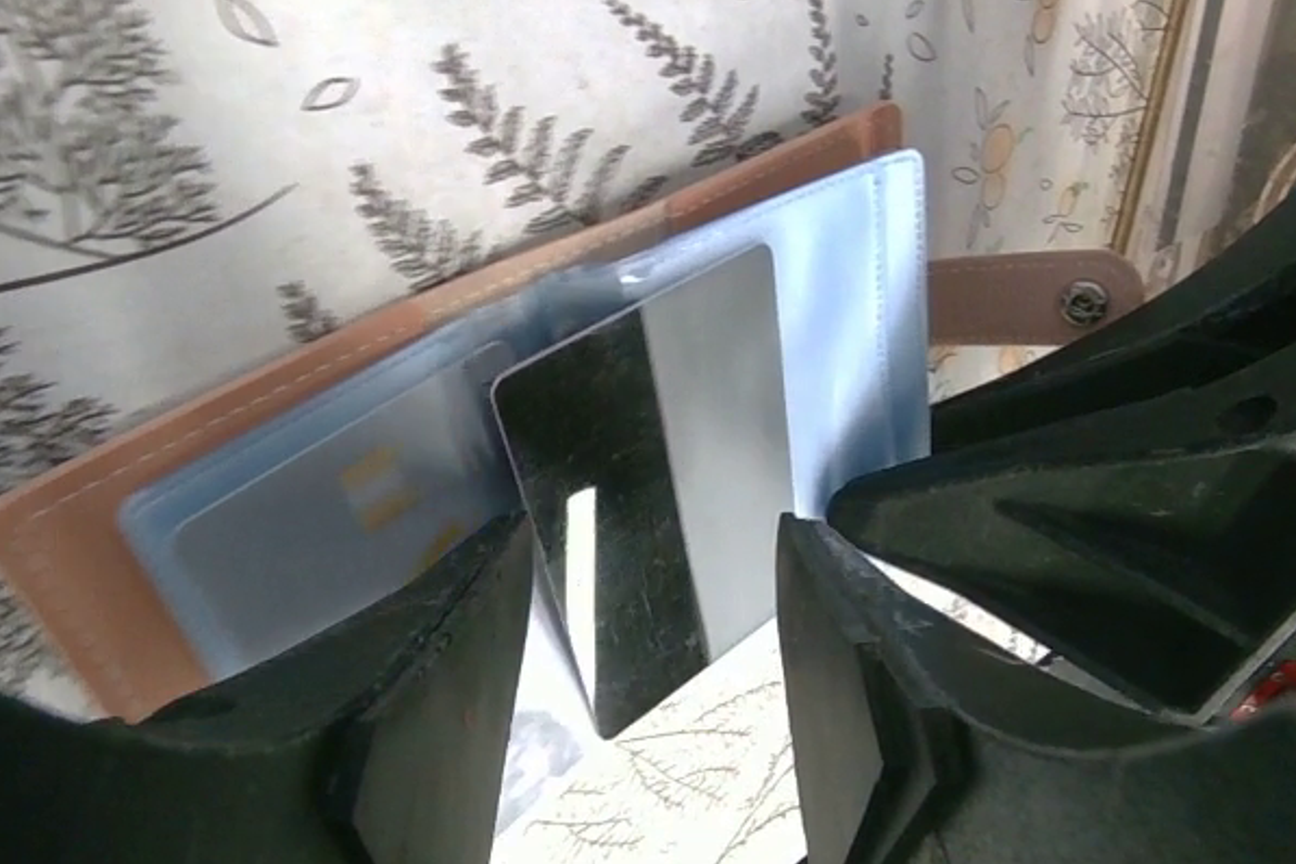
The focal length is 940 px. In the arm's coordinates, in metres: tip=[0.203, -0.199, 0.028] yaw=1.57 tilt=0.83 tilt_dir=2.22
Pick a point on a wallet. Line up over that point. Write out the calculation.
Wallet: at (59, 552)
Where the gripper would land: (617, 517)
Gap right in the picture: about -0.076 m
Gap up in the picture: about 0.018 m, after correcting for the viewing angle (in raw pixels, the point is below the landing spot)
Picture right, in the arm's axes = (cos(yaw), sin(yaw)) = (cos(1.57), sin(1.57)) = (0.001, 1.000)
Picture up, in the arm's axes = (-sin(yaw), cos(yaw)) = (-1.000, 0.001)
Move = gap right * picture right + gap up * picture up = -0.076 * (0.001, 1.000) + 0.018 * (-1.000, 0.001) = (-0.018, -0.076) m
Goal = tip + move = (0.203, -0.199) + (-0.018, -0.076) = (0.185, -0.275) m
Length of the move = sqrt((-0.018)^2 + (-0.076)^2) = 0.078 m
Lined up to begin with (within 0.02 m)? 0.078 >= 0.02, so no
